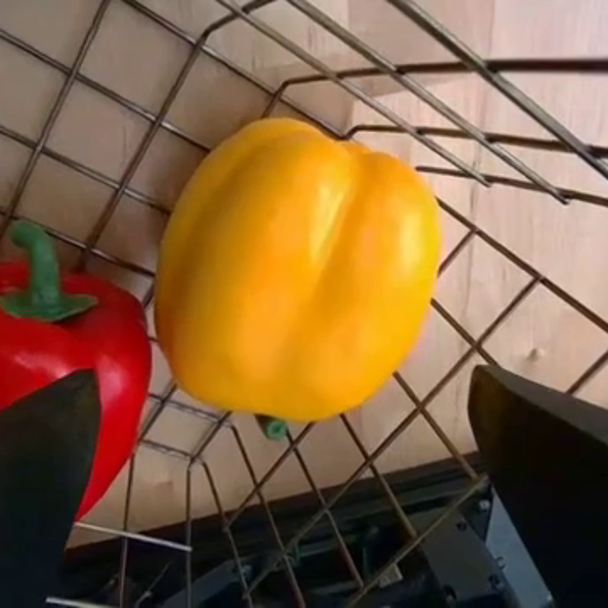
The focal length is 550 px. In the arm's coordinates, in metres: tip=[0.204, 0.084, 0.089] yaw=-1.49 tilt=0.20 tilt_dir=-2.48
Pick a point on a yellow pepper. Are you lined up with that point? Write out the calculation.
Yellow pepper: at (298, 267)
Going straight down, the gripper lands at: (258, 317)
Gap right in the image ≈ 0.010 m
Gap up in the image ≈ 0.012 m
Image right, in the arm's axes = (cos(yaw), sin(yaw)) = (cos(-1.49), sin(-1.49)) = (0.081, -0.997)
Image up, in the arm's axes = (-sin(yaw), cos(yaw)) = (0.997, 0.081)
Move = gap right * image right + gap up * image up = 0.010 * (0.081, -0.997) + 0.012 * (0.997, 0.081) = (0.013, -0.009) m
New position = tip + move = (0.204, 0.084) + (0.013, -0.009) = (0.217, 0.075) m
Distance to move = sqrt(0.013^2 + (-0.009)^2) = 0.016 m
Lined up (within 0.02 m)? 0.016 < 0.02, so yes
